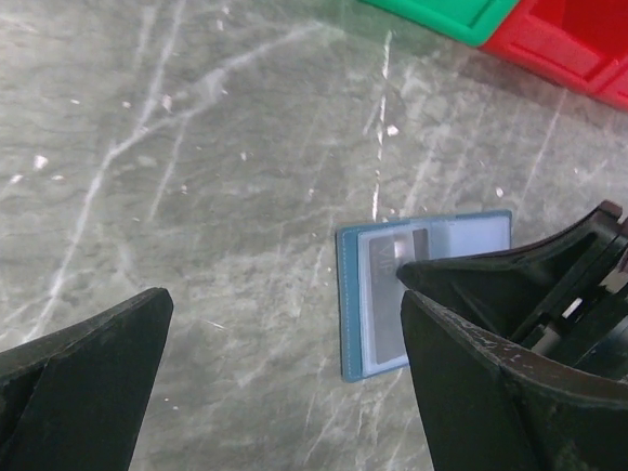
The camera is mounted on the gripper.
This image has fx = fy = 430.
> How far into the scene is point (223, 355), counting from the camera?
24.4 centimetres.
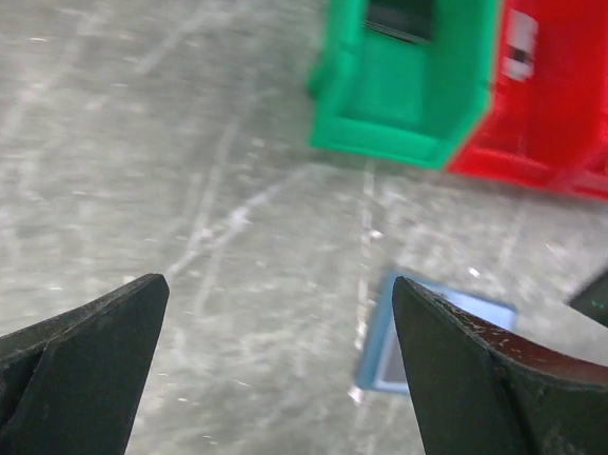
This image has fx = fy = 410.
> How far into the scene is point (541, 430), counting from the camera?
6.6 centimetres.
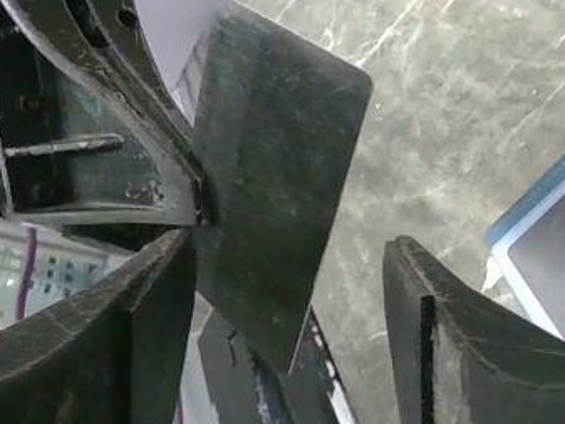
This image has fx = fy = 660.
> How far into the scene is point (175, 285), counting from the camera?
13.1 centimetres.
